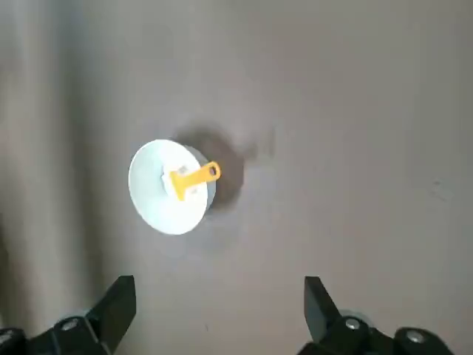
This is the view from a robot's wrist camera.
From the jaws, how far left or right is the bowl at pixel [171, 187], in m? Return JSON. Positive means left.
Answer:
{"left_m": 0.082}
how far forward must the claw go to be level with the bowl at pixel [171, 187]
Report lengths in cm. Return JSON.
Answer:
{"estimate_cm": 23.5}
